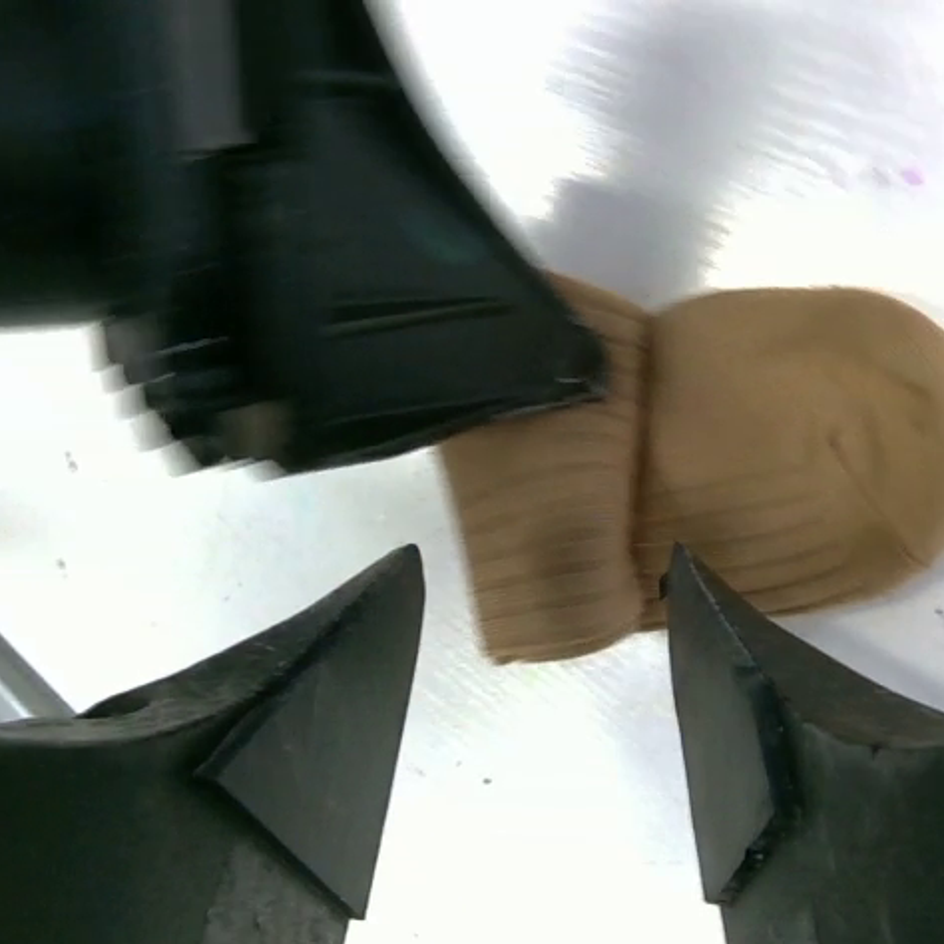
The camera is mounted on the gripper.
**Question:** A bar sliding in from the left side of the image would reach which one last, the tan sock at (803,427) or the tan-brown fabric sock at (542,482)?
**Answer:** the tan sock

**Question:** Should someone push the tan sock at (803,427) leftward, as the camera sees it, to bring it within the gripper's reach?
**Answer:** yes

